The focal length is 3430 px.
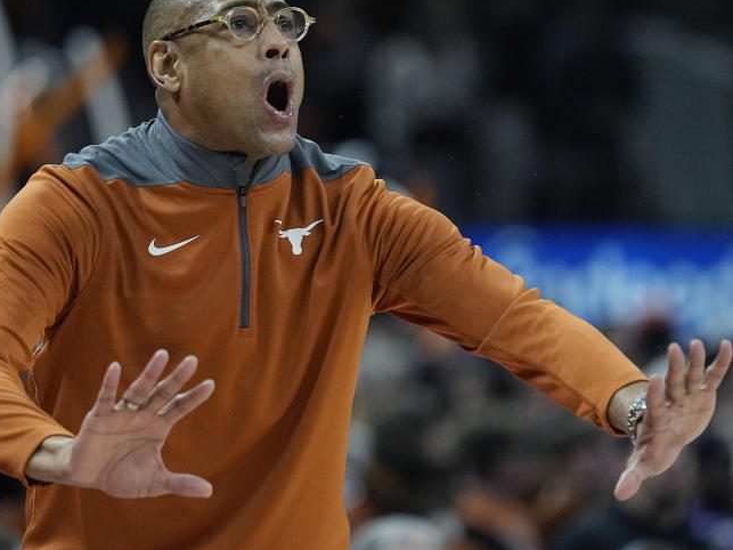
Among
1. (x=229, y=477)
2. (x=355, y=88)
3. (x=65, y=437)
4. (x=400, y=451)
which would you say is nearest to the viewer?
(x=65, y=437)

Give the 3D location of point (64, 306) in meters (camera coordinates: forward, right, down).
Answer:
(6.84, -0.60, 0.06)

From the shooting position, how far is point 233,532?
686 centimetres

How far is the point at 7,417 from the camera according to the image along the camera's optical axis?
19.5 ft

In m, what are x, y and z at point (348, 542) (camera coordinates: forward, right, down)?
(7.36, -0.04, 0.57)

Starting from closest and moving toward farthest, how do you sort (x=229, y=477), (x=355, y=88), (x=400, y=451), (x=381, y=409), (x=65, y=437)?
(x=65, y=437)
(x=229, y=477)
(x=400, y=451)
(x=381, y=409)
(x=355, y=88)

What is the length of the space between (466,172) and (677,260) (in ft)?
5.48

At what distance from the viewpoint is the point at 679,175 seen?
87.0 feet

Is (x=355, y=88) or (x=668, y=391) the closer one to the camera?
(x=668, y=391)

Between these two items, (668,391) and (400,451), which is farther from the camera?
(400,451)

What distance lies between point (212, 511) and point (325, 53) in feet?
59.5

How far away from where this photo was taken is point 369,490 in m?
14.2

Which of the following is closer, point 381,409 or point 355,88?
point 381,409

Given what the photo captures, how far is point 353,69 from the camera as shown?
24.7 m

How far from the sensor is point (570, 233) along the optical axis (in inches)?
967

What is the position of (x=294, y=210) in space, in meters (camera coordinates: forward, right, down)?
(7.25, -0.15, -0.14)

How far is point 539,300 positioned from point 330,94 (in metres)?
17.3

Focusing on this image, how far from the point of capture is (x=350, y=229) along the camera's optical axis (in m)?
7.27

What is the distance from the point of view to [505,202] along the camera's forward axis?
24.9 meters

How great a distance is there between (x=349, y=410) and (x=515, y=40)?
63.6 feet

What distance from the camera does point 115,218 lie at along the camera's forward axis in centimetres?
689

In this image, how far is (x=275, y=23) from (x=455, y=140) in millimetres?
17583

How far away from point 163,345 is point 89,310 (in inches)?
6.5
